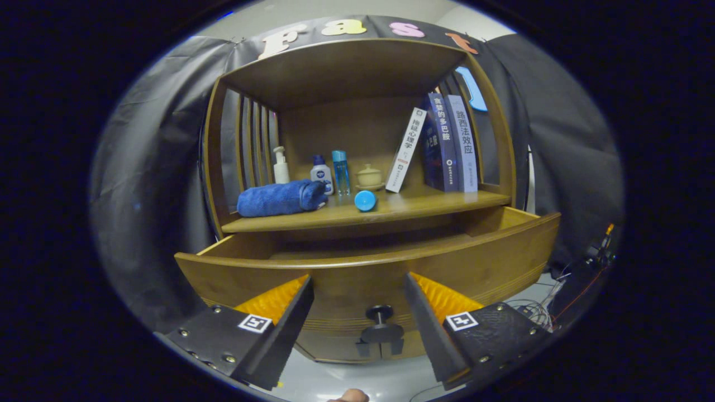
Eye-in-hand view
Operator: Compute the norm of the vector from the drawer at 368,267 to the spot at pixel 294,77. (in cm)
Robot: 49.6
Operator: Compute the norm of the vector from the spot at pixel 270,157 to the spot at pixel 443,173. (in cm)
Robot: 47.1
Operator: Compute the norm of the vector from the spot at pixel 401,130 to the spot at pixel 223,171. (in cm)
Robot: 71.5
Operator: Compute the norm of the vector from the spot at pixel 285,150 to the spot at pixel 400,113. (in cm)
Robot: 41.9
